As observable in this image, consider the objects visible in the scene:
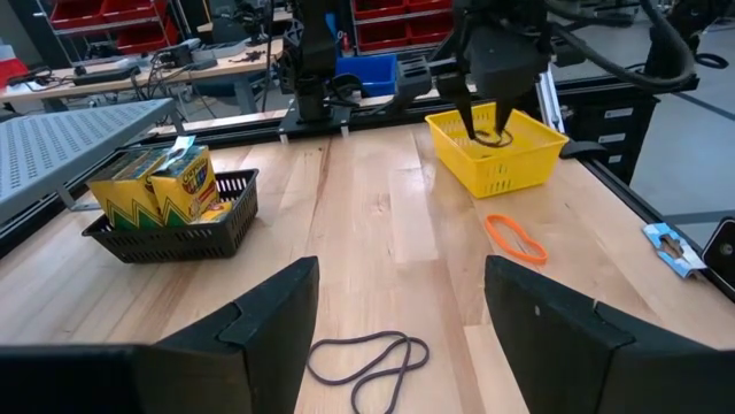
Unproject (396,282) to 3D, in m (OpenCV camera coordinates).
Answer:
(0.023, 0.064, 0.330)

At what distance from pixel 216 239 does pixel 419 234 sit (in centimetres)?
20.6

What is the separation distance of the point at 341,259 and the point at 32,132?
365mm

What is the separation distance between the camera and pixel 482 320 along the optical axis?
0.928ft

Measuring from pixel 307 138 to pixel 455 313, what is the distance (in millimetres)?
449

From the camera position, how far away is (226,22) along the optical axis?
217.9cm

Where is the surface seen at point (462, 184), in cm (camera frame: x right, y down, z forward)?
(11.2, -3.1, 45.3)

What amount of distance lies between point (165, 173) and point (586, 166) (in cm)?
47.1

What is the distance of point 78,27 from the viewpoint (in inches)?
139.85

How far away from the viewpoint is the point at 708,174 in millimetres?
1806

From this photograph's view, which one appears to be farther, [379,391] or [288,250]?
[288,250]

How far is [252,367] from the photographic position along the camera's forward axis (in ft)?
0.20

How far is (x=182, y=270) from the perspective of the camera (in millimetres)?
384

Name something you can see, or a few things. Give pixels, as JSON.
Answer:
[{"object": "dark band", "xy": [368, 357]}]

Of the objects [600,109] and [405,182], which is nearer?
[405,182]

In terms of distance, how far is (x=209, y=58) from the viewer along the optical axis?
6.133 ft

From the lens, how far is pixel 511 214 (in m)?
0.39
